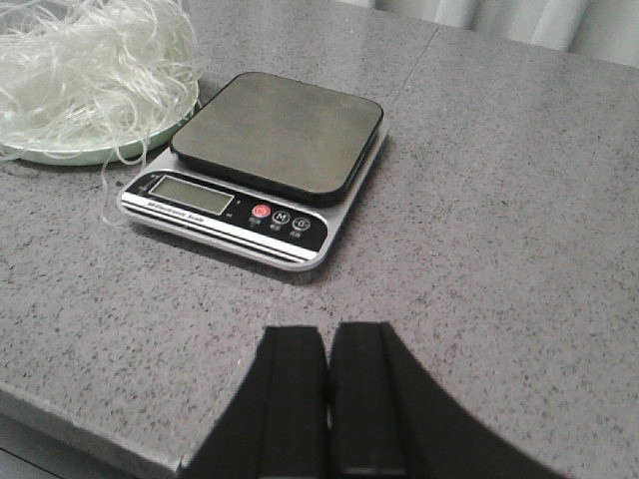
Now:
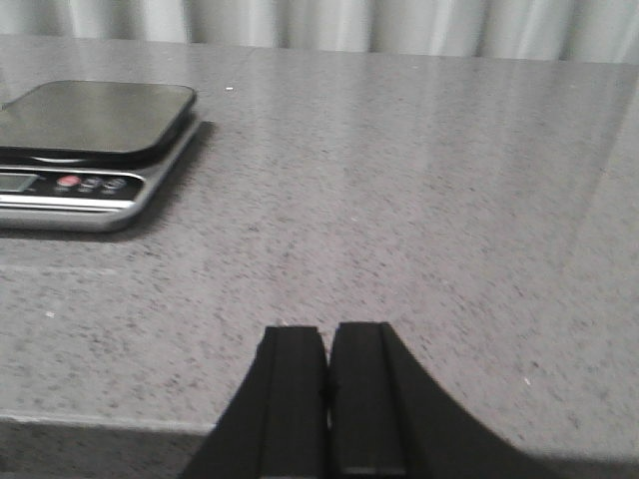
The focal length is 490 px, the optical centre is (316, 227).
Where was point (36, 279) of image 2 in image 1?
[227, 316]
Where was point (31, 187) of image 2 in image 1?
[229, 211]
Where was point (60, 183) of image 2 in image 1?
[254, 212]
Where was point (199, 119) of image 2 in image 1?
[380, 137]
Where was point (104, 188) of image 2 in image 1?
[291, 227]
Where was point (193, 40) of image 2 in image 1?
[376, 4]
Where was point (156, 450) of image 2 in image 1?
out of view
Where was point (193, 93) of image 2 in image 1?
[380, 112]
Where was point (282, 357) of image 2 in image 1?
on the gripper
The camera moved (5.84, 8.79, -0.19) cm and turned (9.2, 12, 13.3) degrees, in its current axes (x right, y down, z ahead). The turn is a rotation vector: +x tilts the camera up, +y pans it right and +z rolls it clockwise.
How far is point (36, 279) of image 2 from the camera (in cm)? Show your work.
In image 1: (227, 316)
Lens distortion: small
Corrected for the turn = (227, 316) rotated by (-9.2, -12, -13.3) degrees = (145, 441)
Disparity in y = 441 − 279 = 162 px
Pixels from centre = 441 − 227 = 214 px
Depth = (focal length × move down − pixels from centre × move ahead) ÷ disparity = (490 × 8.79 − 214 × (-0.19)) ÷ 162 = (4307.1 − (-40.66)) ÷ 162 = 4347.76 ÷ 162 = 26.8 cm
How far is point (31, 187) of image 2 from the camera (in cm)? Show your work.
In image 1: (229, 211)
Lens distortion: small
Corrected for the turn = (229, 211) rotated by (-9.2, -12, -13.3) degrees = (124, 326)
Disparity in y = 326 − 187 = 139 px
Pixels from centre = 326 − 227 = 99 px
Depth = (focal length × move down − pixels from centre × move ahead) ÷ disparity = (490 × 8.79 − 99 × (-0.19)) ÷ 139 = (4307.1 − (-18.81)) ÷ 139 = 4325.91 ÷ 139 = 31.1 cm
